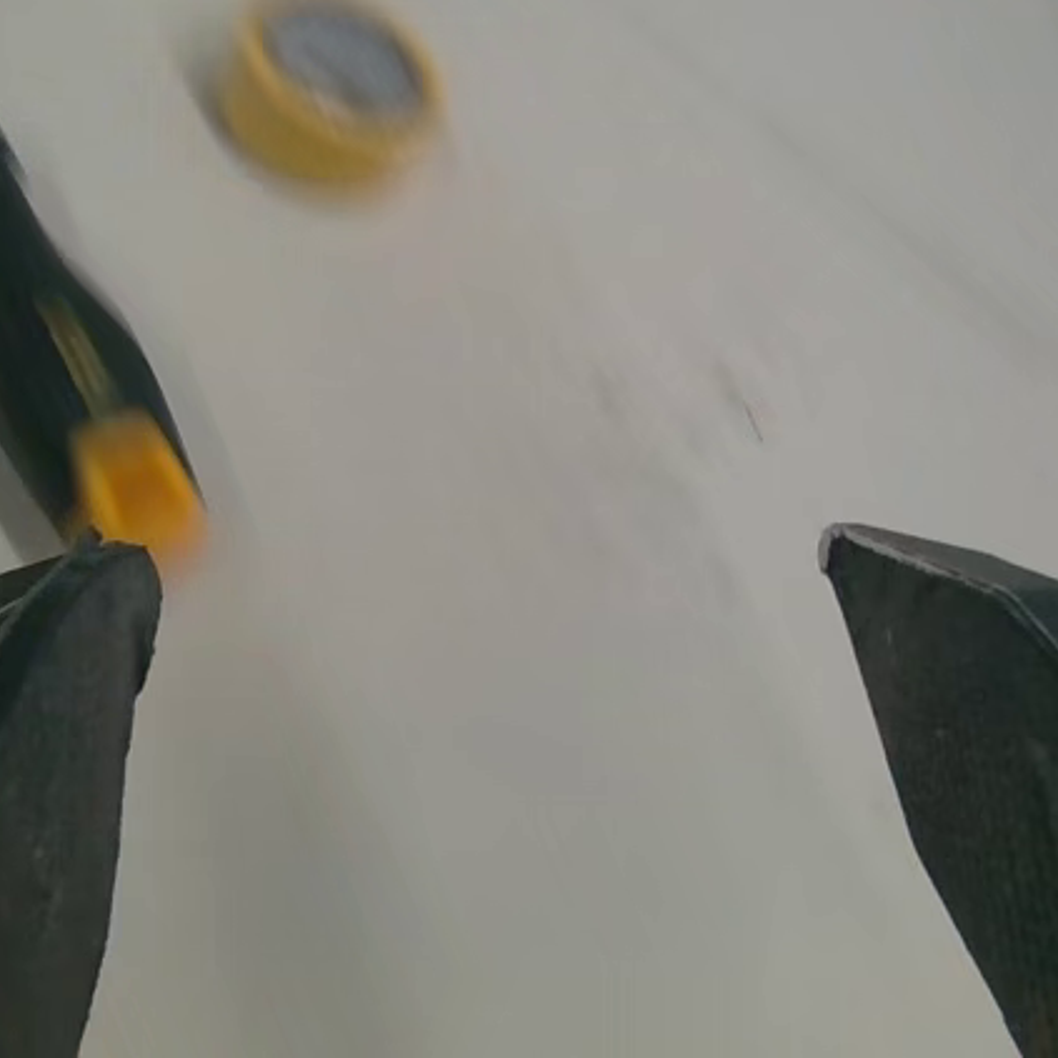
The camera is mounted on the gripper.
**Question:** A curtain drawn sideways across the camera's view hides the black-handled screwdriver seen at (76, 401) sooner than the tape roll seen at (331, 83). Was it drawn from the left or right?
**Answer:** left

**Question:** A gripper sweeps horizontally across the image from the left edge to the right edge. Which does it pass first, the black-handled screwdriver seen at (76, 401) or the tape roll seen at (331, 83)?
**Answer:** the black-handled screwdriver

